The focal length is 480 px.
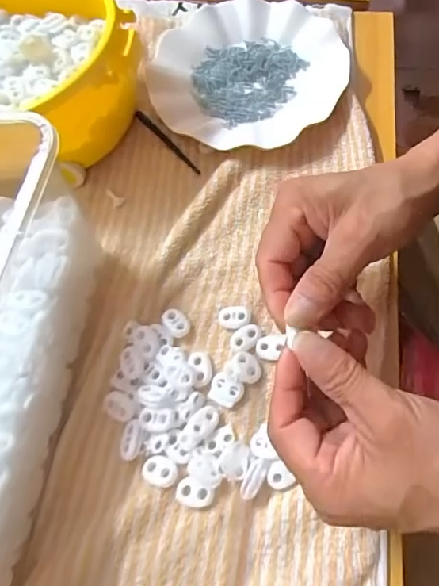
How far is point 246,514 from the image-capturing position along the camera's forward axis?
0.332 m

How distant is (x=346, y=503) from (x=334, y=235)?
12.6cm

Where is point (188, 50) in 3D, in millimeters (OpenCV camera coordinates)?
(-32, -239, 449)

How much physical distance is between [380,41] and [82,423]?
44.3 cm

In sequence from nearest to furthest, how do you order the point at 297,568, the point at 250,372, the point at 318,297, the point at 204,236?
1. the point at 318,297
2. the point at 297,568
3. the point at 250,372
4. the point at 204,236

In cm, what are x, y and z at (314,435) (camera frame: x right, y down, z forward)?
(5.1, 6.7, 26.5)

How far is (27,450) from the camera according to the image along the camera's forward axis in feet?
1.038

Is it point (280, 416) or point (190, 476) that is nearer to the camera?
point (280, 416)

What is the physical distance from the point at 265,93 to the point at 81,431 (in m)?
0.299

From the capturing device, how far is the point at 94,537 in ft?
1.137

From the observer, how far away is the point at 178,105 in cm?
42.7

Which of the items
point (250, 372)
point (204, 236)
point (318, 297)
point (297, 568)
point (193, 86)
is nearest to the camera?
point (318, 297)

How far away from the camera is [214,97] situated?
1.419 ft

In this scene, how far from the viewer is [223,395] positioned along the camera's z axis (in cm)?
35.2

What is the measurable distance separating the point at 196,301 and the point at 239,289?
0.106 feet

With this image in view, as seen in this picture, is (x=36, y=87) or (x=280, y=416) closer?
(x=280, y=416)

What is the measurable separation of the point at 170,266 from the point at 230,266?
4.4 cm

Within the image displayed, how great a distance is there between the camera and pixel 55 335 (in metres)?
0.331

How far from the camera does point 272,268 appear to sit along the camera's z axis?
278mm

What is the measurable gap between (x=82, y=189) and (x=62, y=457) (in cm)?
19.3

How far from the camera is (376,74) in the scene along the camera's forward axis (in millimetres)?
485

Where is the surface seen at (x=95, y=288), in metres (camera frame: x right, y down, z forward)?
(-0.083, -0.010, 0.380)

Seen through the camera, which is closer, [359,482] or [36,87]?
[359,482]
